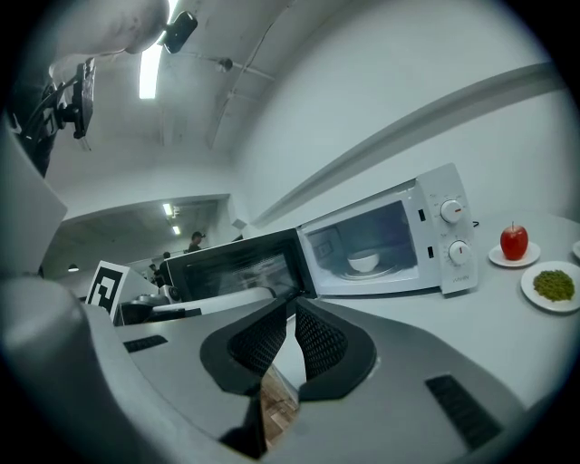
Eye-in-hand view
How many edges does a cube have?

Twelve edges

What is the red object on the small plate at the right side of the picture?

It is a red apple.

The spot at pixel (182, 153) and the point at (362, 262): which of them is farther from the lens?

spot at pixel (182, 153)

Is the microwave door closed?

No, the microwave door is open.

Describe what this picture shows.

A wide-angle view past a gripper's dark jaws shows an open white microwave with a white dish inside, next to plates holding a red apple and some green food on a white table.

